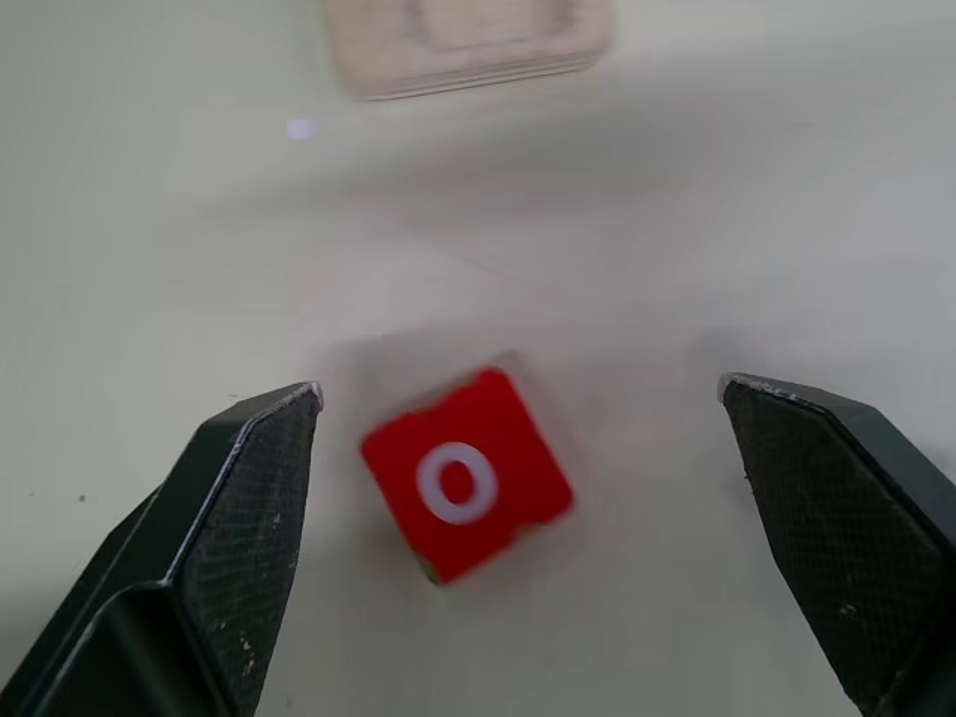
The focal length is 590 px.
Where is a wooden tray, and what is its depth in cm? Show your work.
Location: (466, 42)
Opposite edges: (330, 50), (605, 50)
Size in the image = 605 − 330 = 275 px
Actual size ≈ 5.7 cm
Distance = focal length × actual size ÷ size in the image = 590 × 5.7 ÷ 275 = 12.2 cm
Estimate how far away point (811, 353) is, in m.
0.113
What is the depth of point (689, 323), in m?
0.114
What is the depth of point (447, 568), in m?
0.100
